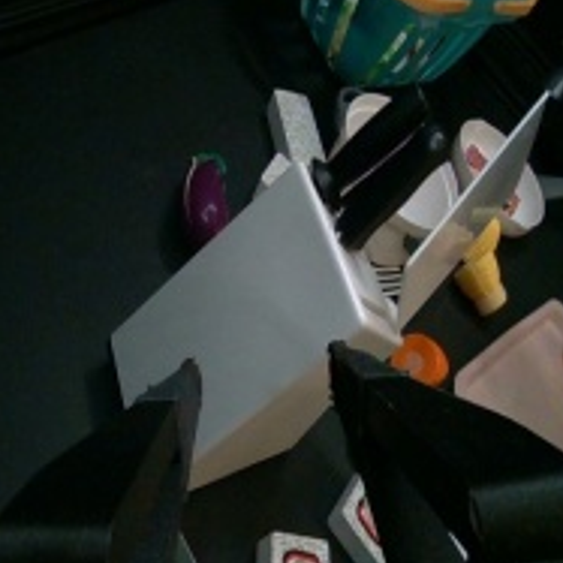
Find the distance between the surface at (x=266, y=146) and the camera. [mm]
424 mm
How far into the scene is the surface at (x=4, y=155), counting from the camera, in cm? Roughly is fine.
31 cm
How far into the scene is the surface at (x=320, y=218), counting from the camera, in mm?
214 mm
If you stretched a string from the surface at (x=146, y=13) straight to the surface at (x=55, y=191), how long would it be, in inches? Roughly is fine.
7 in
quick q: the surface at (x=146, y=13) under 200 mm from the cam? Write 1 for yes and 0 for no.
0
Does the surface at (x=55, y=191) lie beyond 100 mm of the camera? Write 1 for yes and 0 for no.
1
